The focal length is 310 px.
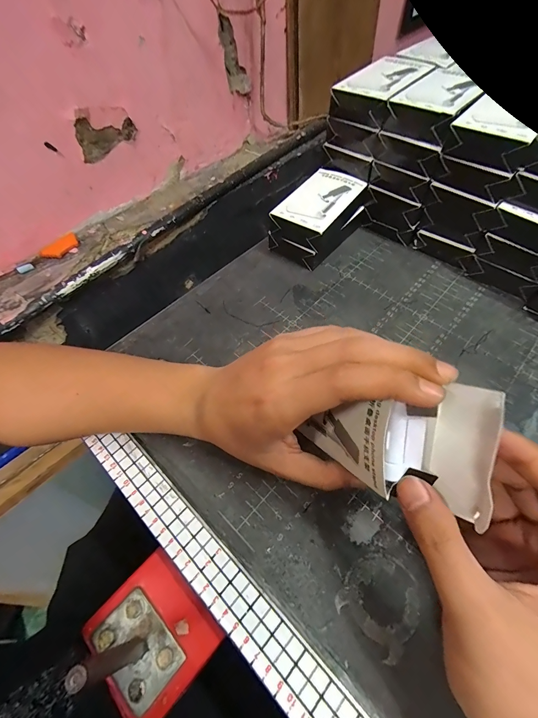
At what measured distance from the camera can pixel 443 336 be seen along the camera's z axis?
0.327 m

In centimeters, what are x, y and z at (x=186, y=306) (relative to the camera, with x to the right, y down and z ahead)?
(-9.7, -6.1, 36.7)

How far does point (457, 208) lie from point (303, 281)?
17.9 centimetres

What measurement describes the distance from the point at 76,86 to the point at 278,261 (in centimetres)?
53.5

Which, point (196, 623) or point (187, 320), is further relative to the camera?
point (187, 320)

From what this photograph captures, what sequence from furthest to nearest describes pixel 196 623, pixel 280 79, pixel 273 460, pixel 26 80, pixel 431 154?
1. pixel 280 79
2. pixel 26 80
3. pixel 431 154
4. pixel 196 623
5. pixel 273 460

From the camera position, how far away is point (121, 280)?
0.645m

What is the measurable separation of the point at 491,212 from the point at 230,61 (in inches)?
25.52

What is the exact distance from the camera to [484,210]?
0.321 meters

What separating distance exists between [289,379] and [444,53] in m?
0.489

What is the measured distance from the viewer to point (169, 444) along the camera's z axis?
0.276m

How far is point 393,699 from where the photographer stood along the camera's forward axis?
186mm

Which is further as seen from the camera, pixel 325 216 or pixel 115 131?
pixel 115 131

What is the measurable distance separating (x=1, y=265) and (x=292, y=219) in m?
0.567

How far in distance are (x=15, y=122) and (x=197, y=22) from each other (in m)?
0.372

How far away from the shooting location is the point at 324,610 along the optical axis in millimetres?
208

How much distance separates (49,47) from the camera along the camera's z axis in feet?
1.474

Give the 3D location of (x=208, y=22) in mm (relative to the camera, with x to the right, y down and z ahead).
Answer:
(-112, -622, 581)

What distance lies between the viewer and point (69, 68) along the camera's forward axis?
0.518 metres

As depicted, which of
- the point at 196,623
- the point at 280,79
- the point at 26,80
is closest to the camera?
the point at 196,623

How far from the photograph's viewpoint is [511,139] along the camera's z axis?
0.276 m

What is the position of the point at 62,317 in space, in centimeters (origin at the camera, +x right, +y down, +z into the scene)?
(-40.0, -7.9, 60.8)

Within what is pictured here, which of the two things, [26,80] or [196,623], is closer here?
[196,623]
